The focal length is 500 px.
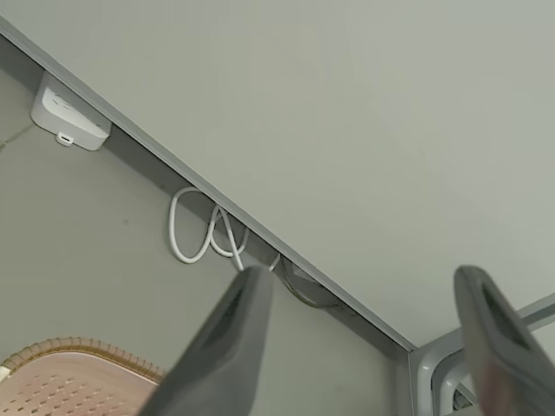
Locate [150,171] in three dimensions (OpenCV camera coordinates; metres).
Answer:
(-0.190, -0.054, 0.817)

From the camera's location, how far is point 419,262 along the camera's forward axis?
77.9 centimetres

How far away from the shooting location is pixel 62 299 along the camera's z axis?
607 millimetres

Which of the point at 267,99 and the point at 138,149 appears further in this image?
the point at 138,149

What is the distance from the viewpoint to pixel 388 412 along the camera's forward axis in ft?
2.858

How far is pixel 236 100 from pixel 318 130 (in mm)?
110

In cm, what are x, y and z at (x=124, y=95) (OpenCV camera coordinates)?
(-19.5, -14.5, 70.6)

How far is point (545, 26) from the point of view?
53.6 centimetres

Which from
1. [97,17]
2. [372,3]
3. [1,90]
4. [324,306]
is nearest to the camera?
[372,3]

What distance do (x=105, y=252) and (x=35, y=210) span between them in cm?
9.1

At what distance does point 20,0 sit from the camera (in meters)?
0.657

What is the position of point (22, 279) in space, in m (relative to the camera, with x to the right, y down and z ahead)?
(-0.272, 0.079, 0.591)

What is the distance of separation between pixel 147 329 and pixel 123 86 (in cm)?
31.3

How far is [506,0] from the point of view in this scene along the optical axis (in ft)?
1.741

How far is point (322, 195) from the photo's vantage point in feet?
2.419

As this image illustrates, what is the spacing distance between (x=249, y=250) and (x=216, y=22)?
0.376 m

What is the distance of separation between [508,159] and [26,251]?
60.5cm

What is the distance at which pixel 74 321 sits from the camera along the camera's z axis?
0.601m

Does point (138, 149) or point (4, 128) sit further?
point (138, 149)

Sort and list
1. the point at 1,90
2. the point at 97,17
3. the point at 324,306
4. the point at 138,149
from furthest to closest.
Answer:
the point at 324,306
the point at 138,149
the point at 1,90
the point at 97,17

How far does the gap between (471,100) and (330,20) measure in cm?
19.9

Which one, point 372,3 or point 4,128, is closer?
point 372,3

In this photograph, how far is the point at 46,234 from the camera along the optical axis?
0.641 metres
